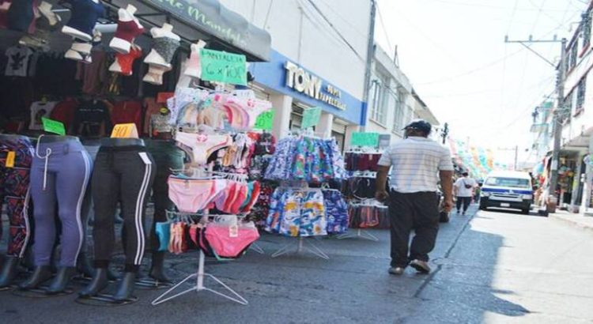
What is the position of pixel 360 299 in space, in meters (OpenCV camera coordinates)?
(0.57, 1.23, 4.52)

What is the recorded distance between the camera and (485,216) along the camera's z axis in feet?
60.7

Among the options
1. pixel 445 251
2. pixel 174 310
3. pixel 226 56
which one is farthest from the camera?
pixel 445 251

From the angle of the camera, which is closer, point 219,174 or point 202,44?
point 219,174

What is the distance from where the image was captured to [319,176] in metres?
6.64

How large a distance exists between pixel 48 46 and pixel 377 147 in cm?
648

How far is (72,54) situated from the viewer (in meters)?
5.14

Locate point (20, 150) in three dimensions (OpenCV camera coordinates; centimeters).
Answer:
(-234, -10, 431)

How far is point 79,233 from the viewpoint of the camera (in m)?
4.18

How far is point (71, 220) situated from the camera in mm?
4113

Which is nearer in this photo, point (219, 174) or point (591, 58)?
point (219, 174)

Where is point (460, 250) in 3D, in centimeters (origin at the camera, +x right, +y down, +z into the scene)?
(263, 141, 814)

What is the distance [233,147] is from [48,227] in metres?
1.66

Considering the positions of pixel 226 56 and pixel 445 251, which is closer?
pixel 226 56

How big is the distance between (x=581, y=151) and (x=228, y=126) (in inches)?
1120

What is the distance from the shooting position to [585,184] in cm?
2238

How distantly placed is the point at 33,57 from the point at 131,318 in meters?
4.54

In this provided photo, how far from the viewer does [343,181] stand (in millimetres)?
8766

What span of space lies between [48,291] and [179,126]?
5.50 ft

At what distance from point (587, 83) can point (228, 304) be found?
2207 centimetres

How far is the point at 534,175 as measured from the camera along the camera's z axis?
45.7m

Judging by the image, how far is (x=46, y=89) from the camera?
22.6ft

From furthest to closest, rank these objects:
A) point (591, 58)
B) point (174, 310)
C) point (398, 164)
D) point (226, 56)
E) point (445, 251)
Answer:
point (591, 58) > point (445, 251) > point (398, 164) > point (226, 56) > point (174, 310)
